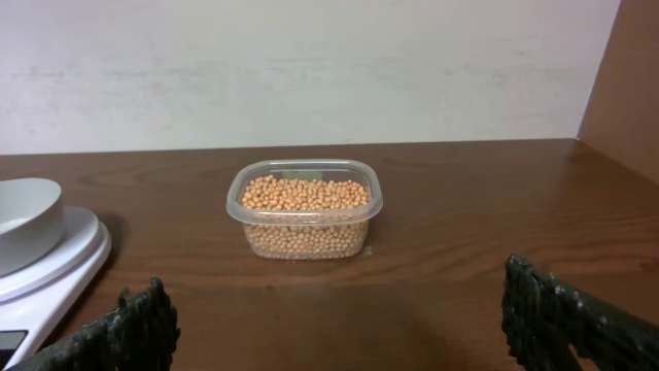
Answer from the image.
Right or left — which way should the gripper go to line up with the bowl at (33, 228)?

Left.

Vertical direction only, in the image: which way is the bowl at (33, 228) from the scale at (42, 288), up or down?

Up.

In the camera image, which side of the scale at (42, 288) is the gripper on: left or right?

Right.

